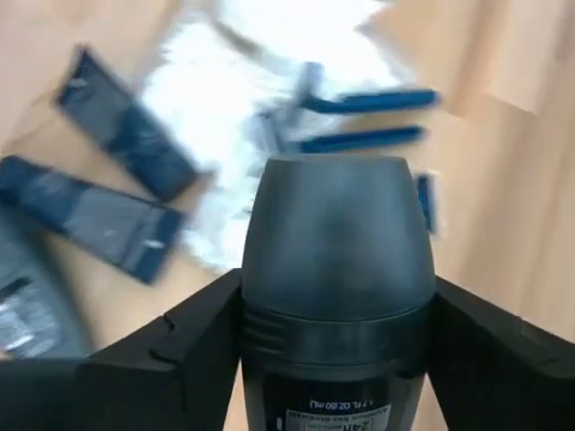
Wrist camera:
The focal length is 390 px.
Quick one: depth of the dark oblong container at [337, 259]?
7.6 centimeters.

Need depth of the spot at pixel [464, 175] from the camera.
25.1 centimeters.

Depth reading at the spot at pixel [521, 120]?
26.0 centimeters.

